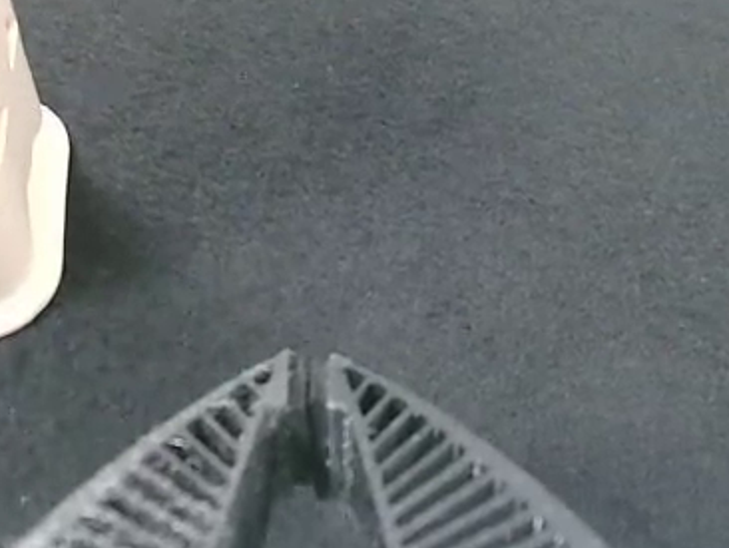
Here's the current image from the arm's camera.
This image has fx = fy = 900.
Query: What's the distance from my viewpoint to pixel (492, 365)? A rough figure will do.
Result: It's about 0.21 m away.
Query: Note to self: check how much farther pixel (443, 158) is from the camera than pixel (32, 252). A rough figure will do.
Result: The gap is 0.04 m.
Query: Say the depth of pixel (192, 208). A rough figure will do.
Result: About 0.23 m from the camera.
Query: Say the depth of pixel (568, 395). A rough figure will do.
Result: It's roughly 0.20 m from the lens.
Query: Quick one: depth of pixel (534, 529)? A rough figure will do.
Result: Its depth is about 0.10 m.
